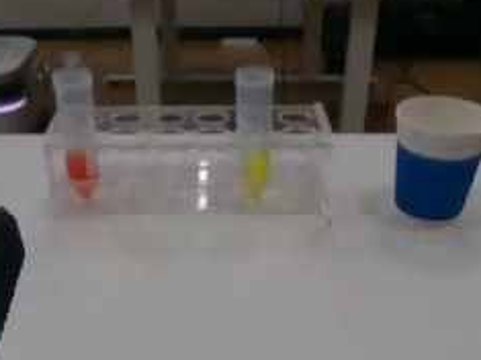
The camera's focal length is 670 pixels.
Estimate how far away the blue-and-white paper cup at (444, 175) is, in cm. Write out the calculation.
Actual span ≈ 10.4 cm
Edge pixels: (443, 220), (446, 97)
Span in pixels = √((446 - 443)² + (220 - 97)²) = 123 px
Depth = focal length · actual span / span in pixels = 670 · 10.4 / 123 = 56.7 cm
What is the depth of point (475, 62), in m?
3.107
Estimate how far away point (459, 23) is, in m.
3.095
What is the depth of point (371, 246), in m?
0.550
